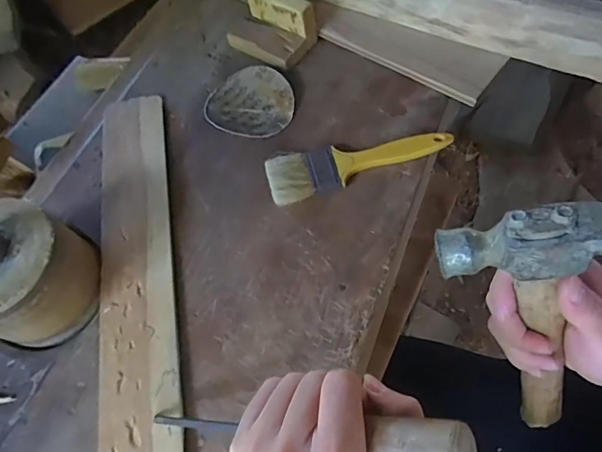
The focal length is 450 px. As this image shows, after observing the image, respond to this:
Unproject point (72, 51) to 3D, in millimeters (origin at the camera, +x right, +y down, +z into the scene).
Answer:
(-876, -669, 1861)

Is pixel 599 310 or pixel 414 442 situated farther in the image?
pixel 599 310

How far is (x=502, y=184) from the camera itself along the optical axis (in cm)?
118.1

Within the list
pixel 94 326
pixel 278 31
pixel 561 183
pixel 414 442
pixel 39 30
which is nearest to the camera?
pixel 414 442

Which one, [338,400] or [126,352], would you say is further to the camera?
[126,352]

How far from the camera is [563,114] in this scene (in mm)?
1120

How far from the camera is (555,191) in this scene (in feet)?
3.78

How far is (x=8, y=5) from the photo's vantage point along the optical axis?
1.41 metres

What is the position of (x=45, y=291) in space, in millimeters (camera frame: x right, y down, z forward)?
(-190, 50, 350)

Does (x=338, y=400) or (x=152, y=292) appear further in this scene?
(x=152, y=292)

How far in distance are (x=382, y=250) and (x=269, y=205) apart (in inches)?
4.49

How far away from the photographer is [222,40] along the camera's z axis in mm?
524

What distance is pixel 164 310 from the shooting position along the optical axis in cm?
38.4

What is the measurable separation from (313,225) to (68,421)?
9.88 inches

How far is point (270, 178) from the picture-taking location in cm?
42.1

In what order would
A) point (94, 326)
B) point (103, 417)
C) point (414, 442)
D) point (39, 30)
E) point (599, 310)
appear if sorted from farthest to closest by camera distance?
point (39, 30), point (94, 326), point (103, 417), point (599, 310), point (414, 442)

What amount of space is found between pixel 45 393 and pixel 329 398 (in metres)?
0.27

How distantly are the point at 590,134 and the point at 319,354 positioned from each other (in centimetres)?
117.5

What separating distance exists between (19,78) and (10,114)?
12.6 centimetres

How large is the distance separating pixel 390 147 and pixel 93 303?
0.975 ft

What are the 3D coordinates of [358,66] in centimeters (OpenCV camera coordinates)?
(6.2, -16.7, 47.8)

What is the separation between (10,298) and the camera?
335mm

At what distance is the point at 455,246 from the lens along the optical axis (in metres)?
0.24
